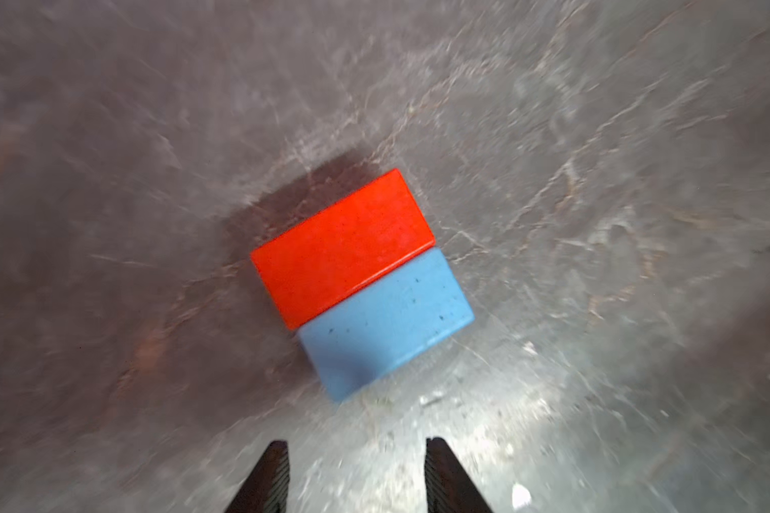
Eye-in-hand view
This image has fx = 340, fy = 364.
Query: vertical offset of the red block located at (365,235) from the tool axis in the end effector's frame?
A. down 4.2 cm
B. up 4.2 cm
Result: B
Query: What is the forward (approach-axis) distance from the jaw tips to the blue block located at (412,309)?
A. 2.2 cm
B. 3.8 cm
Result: B
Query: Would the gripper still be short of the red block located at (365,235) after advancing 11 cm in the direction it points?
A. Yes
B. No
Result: B
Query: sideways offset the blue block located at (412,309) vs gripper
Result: right 1.9 cm
